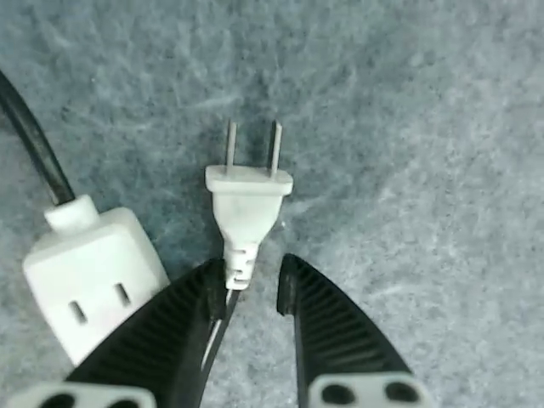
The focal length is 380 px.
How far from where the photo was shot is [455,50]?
144mm

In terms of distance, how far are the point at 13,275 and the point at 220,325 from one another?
0.072 metres

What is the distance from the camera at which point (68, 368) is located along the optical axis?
0.472ft

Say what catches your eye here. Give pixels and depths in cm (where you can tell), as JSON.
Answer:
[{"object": "fuzzy grey carpet", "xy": [425, 127], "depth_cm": 15.0}, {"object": "thick black cord", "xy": [34, 144]}]

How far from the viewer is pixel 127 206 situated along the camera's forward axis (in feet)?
0.433

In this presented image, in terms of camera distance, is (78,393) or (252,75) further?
(252,75)

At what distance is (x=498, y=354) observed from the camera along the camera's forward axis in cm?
19.3

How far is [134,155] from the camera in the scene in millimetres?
128

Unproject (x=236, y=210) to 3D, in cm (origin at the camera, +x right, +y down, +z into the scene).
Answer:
(-0.9, 0.3, 11.6)

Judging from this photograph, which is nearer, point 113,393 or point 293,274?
point 113,393

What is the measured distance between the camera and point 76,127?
0.121 metres

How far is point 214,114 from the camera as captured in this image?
131 millimetres

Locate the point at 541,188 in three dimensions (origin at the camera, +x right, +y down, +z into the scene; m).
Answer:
(0.121, -0.005, 0.171)

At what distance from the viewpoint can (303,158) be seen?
0.141 meters

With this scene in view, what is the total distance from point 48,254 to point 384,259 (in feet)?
0.403

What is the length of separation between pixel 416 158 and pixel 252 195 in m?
0.075

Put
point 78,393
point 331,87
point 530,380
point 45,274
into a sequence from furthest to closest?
point 530,380 > point 331,87 > point 45,274 > point 78,393

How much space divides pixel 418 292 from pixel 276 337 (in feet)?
0.215
